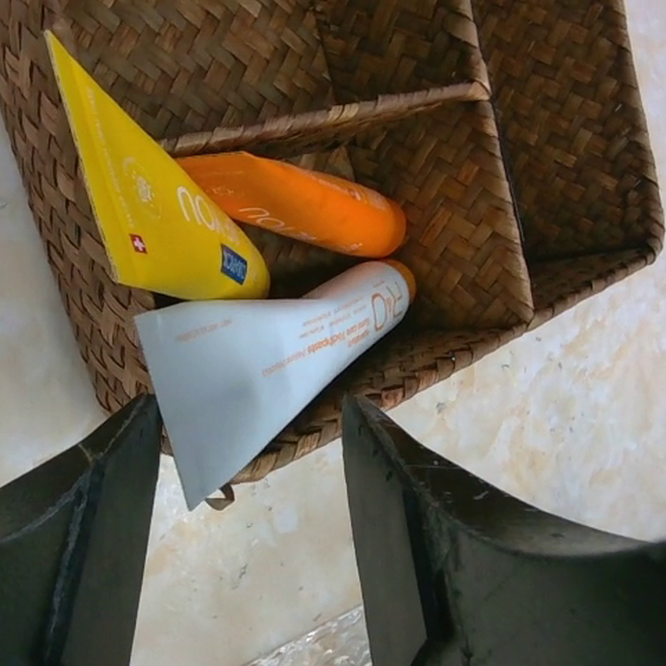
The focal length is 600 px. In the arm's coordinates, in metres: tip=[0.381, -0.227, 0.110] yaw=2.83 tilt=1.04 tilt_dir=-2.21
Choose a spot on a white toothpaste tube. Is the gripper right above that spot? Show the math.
White toothpaste tube: pixel (262, 361)
Going straight down, the gripper lands at: (247, 410)
Error right in the image ≈ 0.006 m
Error up in the image ≈ 0.013 m
Image right, in the arm's axes = (cos(yaw), sin(yaw)) = (cos(2.83), sin(2.83)) = (-0.952, 0.307)
Image up, in the arm's axes = (-sin(yaw), cos(yaw)) = (-0.307, -0.952)
Move = error right × image right + error up × image up = 0.006 × (-0.952, 0.307) + 0.013 × (-0.307, -0.952) = (-0.010, -0.011) m
Target = tip + move = (0.381, -0.227) + (-0.010, -0.011) = (0.371, -0.238) m
Length of the move = √((-0.010)² + (-0.011)²) = 0.015 m
Lined up (within 0.02 m)? 0.015 < 0.02, so yes
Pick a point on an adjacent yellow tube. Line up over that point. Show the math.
Adjacent yellow tube: pixel (151, 194)
Going straight down, the gripper lands at: (247, 410)
Error right in the image ≈ -0.033 m
Error up in the image ≈ 0.044 m
Image right, in the arm's axes = (cos(yaw), sin(yaw)) = (cos(2.83), sin(2.83)) = (-0.952, 0.307)
Image up, in the arm's axes = (-sin(yaw), cos(yaw)) = (-0.307, -0.952)
Move = error right × image right + error up × image up = -0.033 × (-0.952, 0.307) + 0.044 × (-0.307, -0.952) = (0.018, -0.052) m
Target = tip + move = (0.381, -0.227) + (0.018, -0.052) = (0.399, -0.279) m
Length of the move = √(0.018² + (-0.052)²) = 0.055 m
Already lined up (within 0.02 m)? 0.055 ≥ 0.02, so no
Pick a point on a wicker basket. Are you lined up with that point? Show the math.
Wicker basket: pixel (68, 292)
Going straight down, the gripper lands at: (247, 410)
Error right in the image ≈ -0.028 m
Error up in the image ≈ 0.037 m
Image right, in the arm's axes = (cos(yaw), sin(yaw)) = (cos(2.83), sin(2.83)) = (-0.952, 0.307)
Image up, in the arm's axes = (-sin(yaw), cos(yaw)) = (-0.307, -0.952)
Move = error right × image right + error up × image up = -0.028 × (-0.952, 0.307) + 0.037 × (-0.307, -0.952) = (0.015, -0.044) m
Target = tip + move = (0.381, -0.227) + (0.015, -0.044) = (0.396, -0.271) m
Length of the move = √(0.015² + (-0.044)²) = 0.046 m
Lined up (within 0.02 m)? 0.046 ≥ 0.02, so no
